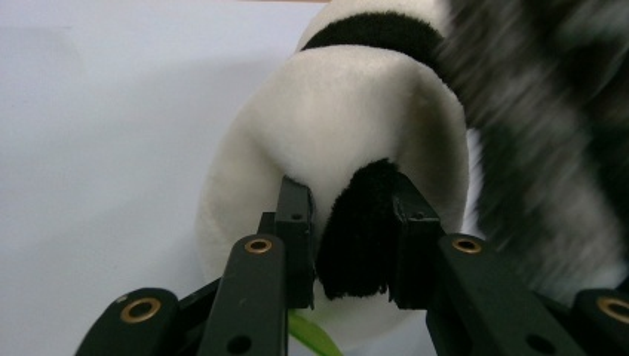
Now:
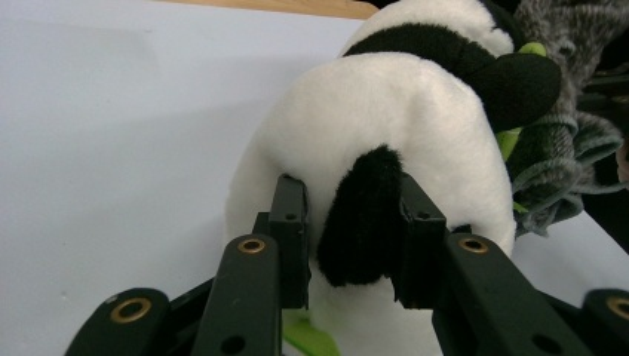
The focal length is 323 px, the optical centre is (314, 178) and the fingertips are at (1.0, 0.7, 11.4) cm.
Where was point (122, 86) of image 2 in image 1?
[42, 86]
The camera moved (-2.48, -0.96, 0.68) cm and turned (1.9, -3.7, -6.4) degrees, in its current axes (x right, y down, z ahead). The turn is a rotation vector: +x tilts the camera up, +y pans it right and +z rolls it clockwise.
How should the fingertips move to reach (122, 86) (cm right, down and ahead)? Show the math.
In image 1: (42, 86)
Lens distortion: small
Corrected for the turn = (42, 86) rotated by (-1.9, 3.7, 6.4) degrees = (89, 75)
Parallax in x = 89 - 122 = -33 px
Pixels from centre = 89 - 314 = -225 px
Depth = (focal length × move right - pixels from centre × move ahead) / parallax = (323 × (-2.48) - (-225) × 0.68) / (-33) = (-801.04 - (-153)) / (-33) = -648.04 / (-33) = 19.6 cm
Right of the camera ≈ -11.8 cm
Down from the camera ≈ -5.6 cm
From the fingertips = (right, down, depth) - fingertips = (-11.8, -5.6, 19.6) - (1.0, 0.7, 11.4) = (-12.8, -6.3, 8.2) cm
Between the fingers? no
